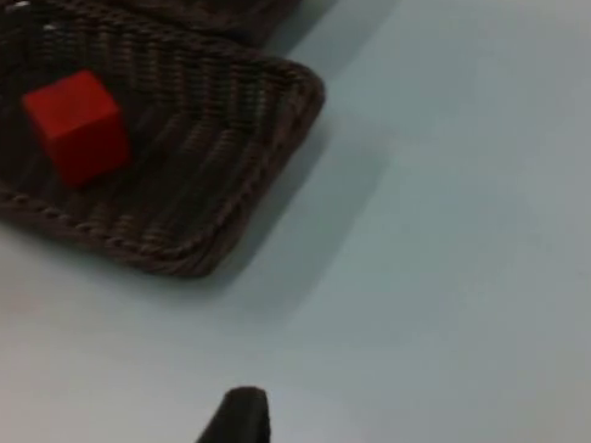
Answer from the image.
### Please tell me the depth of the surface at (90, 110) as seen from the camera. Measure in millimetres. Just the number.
496

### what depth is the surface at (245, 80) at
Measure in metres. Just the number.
0.536

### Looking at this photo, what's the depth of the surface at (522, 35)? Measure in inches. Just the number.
25.3

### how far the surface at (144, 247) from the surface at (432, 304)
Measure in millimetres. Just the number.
180

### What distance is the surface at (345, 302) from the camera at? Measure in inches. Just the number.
18.3

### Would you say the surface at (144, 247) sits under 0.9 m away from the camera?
yes

